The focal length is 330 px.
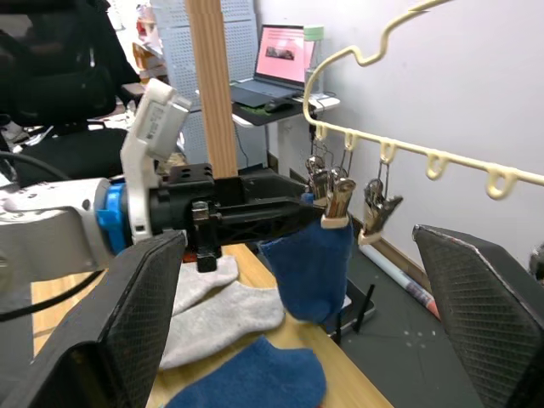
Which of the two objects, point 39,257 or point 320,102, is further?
point 320,102

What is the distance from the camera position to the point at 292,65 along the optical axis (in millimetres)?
1382

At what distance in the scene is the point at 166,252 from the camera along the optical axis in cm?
8.9

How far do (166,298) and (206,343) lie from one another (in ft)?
1.026

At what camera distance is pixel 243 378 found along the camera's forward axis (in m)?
0.340

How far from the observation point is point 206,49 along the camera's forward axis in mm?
477

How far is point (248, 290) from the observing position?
43.7 centimetres

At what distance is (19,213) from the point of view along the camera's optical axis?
19.9cm

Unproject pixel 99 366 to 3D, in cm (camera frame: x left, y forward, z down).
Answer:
(3.1, 6.0, 2.9)

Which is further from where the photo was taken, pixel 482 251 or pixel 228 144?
pixel 228 144

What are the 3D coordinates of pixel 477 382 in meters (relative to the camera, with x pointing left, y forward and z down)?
(-0.047, 0.076, 0.041)

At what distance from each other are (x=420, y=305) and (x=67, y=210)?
4.142 ft

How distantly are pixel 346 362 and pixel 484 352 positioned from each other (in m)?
0.320

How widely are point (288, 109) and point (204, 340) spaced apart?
3.191 ft

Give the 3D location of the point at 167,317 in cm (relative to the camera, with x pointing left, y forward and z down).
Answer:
(2.8, 8.9, 3.0)

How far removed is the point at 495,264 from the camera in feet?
0.236

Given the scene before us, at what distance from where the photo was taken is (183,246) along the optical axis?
0.343 ft

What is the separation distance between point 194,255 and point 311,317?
8.12 inches

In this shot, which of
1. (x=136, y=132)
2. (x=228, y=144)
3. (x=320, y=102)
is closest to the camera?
(x=136, y=132)

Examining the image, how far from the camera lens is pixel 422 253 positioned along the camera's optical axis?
0.344ft

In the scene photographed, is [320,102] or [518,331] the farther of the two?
[320,102]

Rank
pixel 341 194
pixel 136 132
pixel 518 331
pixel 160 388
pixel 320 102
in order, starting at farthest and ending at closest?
1. pixel 320 102
2. pixel 160 388
3. pixel 341 194
4. pixel 136 132
5. pixel 518 331

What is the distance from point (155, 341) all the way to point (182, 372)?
1.034 feet
